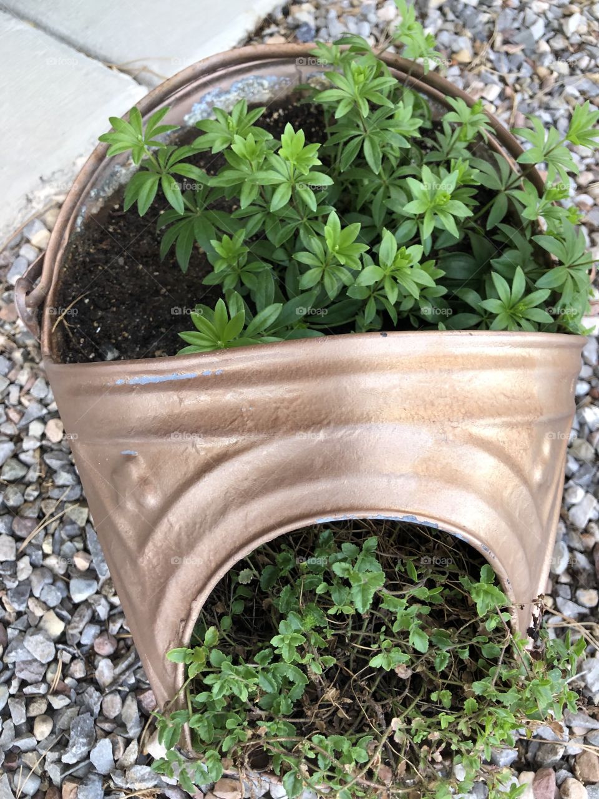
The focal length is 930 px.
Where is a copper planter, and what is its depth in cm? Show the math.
Pixel: (304, 419)
Edge pixels: (54, 385), (562, 452)
Span in pixels = √((562 − 54)² + (452 − 385)²) = 512 px
Actual span ≈ 36.4 cm
Distance = focal length × actual span ÷ span in pixels = 930 × 36.4 ÷ 512 = 66.1 cm
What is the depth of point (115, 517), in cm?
69.8
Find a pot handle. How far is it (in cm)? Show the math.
Pixel: (24, 294)
Edge pixels: (31, 334), (40, 253)
Span in pixels = √((40 − 31)² + (334 − 253)²) = 81 px
Actual span ≈ 7.3 cm
Distance = focal length × actual span ÷ span in pixels = 930 × 7.3 ÷ 81 = 83.8 cm
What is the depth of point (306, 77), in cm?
90.2
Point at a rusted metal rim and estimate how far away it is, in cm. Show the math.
Pixel: (193, 76)
Edge pixels: (17, 291), (440, 76)
Span in pixels = √((440 − 17)² + (291 − 76)²) = 475 px
Actual span ≈ 43.9 cm
Distance = focal length × actual span ÷ span in pixels = 930 × 43.9 ÷ 475 = 86.0 cm
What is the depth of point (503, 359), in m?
0.659
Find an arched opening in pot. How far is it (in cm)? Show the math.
Pixel: (345, 654)
Edge pixels: (189, 707), (503, 597)
Span in pixels = √((503 − 189)² + (707 − 597)²) = 333 px
Actual span ≈ 25.7 cm
Distance = focal length × actual span ÷ span in pixels = 930 × 25.7 ÷ 333 = 71.8 cm
